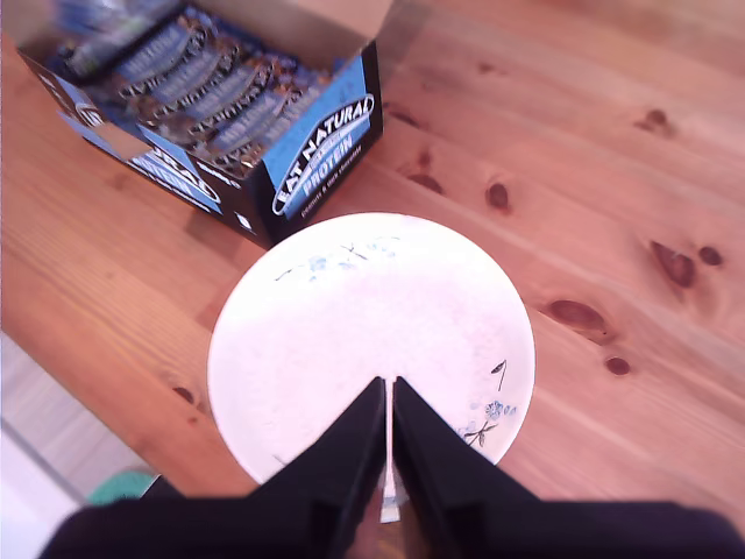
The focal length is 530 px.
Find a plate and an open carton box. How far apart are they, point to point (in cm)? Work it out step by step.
Plate: pixel (374, 315), depth ≈ 35.3 cm
Open carton box: pixel (234, 105), depth ≈ 41.1 cm
Offset in the image plane ≈ 19.3 cm
Depth offset = 41.1 - 35.3 = 5.8 cm
Distance = sqrt(offset in the image plane^2 + depth offset^2) = sqrt(19.3^2 + 5.8^2) = 20.2 cm
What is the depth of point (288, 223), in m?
0.379
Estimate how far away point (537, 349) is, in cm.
34.3
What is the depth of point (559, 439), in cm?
31.6
